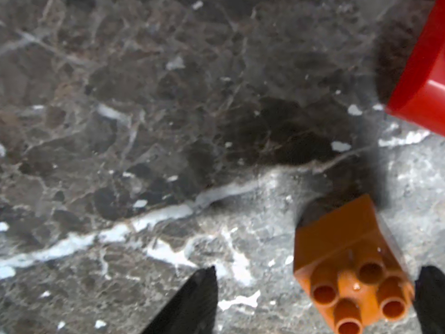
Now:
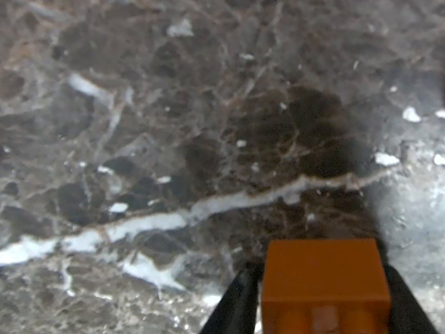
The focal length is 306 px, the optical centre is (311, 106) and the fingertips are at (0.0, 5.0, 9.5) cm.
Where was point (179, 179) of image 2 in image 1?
[184, 177]
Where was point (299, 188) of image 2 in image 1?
[277, 175]
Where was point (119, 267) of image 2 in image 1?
[143, 252]
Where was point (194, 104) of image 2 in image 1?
[190, 118]
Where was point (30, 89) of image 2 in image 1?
[70, 118]
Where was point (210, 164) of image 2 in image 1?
[207, 163]
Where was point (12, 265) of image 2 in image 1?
[62, 258]
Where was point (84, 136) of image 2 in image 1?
[111, 150]
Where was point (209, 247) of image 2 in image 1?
[212, 230]
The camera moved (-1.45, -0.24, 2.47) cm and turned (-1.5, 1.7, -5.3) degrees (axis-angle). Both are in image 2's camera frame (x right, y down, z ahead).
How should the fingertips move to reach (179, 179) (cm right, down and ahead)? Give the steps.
Same point in image 1: (184, 177)
Lens distortion: small
Corrected for the turn = (184, 177) rotated by (1.5, -1.7, 5.3) degrees = (168, 157)
Parallax in y = 157 - 179 = -22 px
Pixels from centre = 157 - 106 = 51 px
Depth = (focal length * move down - pixels from centre * move ahead) / parallax = (306 * (-0.24) - 51 * 2.47) / (-22) = (-73.44 - 125.97) / (-22) = -199.41 / (-22) = 9.1 cm
Right of the camera ≈ -3.9 cm
Down from the camera ≈ 2.0 cm
From the fingertips = (right, down, depth) - fingertips = (-3.9, 2.0, 9.1) - (0.0, 5.0, 9.5) = (-3.9, -3.0, -0.4) cm
Between the fingers? no
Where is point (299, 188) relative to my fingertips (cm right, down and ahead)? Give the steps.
Same point in image 1: (277, 175)
Lens distortion: small
Corrected for the turn = (277, 175) rotated by (1.5, -1.7, 5.3) degrees = (262, 163)
Parallax in x = 262 - 299 = -37 px
Pixels from centre = 262 - 311 = -49 px
Depth = (focal length * move right - pixels from centre * move ahead) / parallax = (306 * (-1.45) - (-49) * 2.47) / (-37) = (-443.7 - (-121.03)) / (-37) = -322.67 / (-37) = 8.7 cm
Right of the camera = (x - centre x) * depth / focal length = (299 - 311) * 8.7 / 306 = -0.3 cm
Down from the camera = (y - centre y) * depth / focal length = (188 - 106) * 8.7 / 306 = 2.3 cm
From the fingertips = (right, down, depth) - fingertips = (-0.3, 2.3, 8.7) - (0.0, 5.0, 9.5) = (-0.3, -2.7, -0.8) cm
Between the fingers? no
